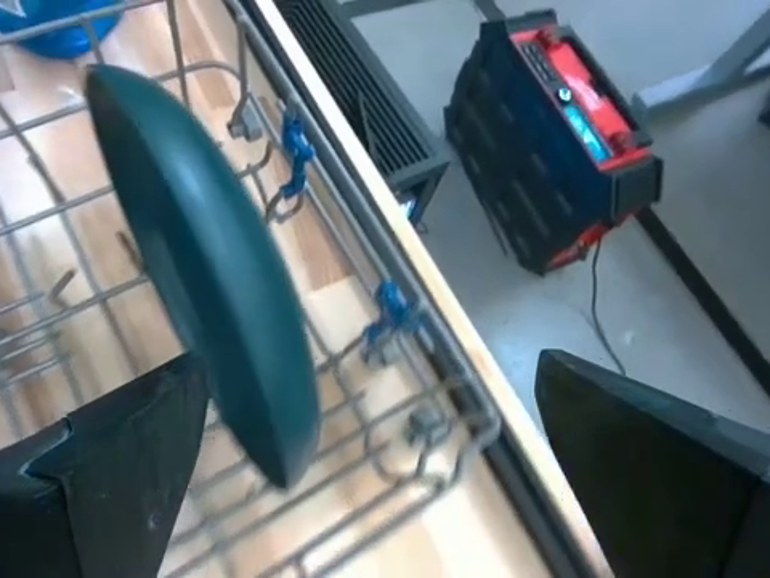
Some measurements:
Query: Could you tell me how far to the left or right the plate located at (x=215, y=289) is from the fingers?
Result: 4.8 cm left
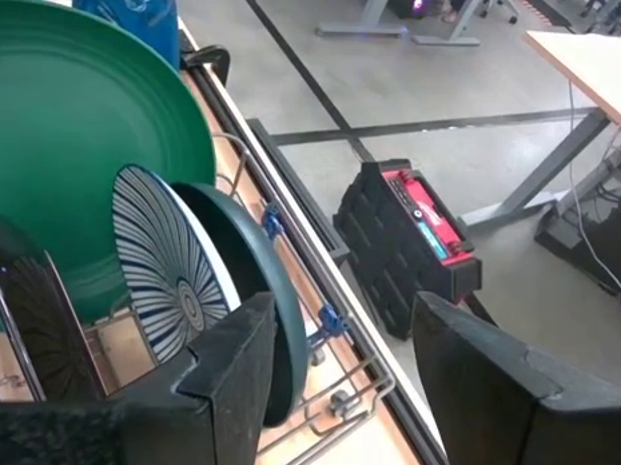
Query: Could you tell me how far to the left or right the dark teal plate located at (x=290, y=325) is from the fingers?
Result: 2.5 cm left
